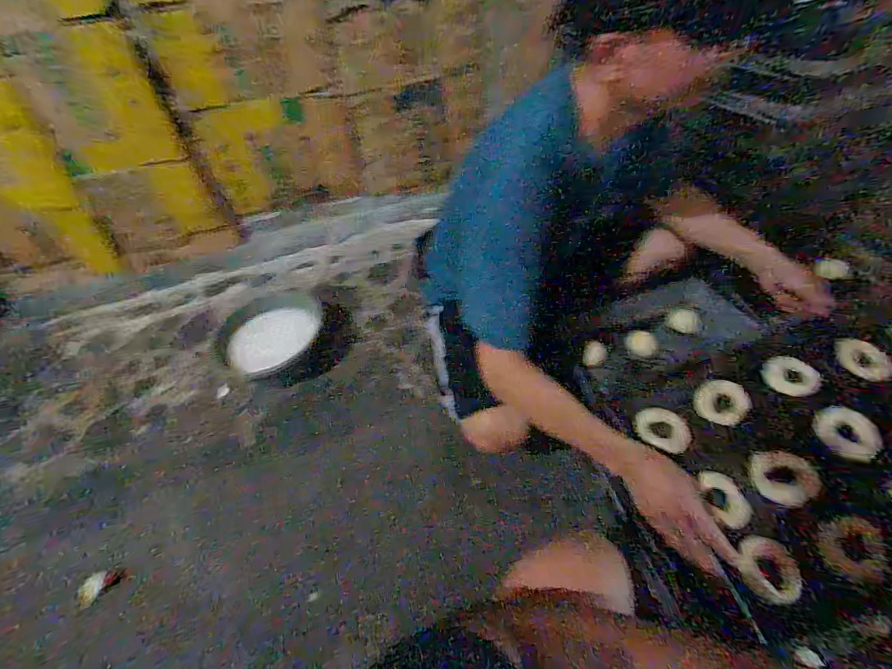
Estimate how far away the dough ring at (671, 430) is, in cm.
68.7
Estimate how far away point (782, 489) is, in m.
0.60
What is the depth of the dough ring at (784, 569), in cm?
54.2
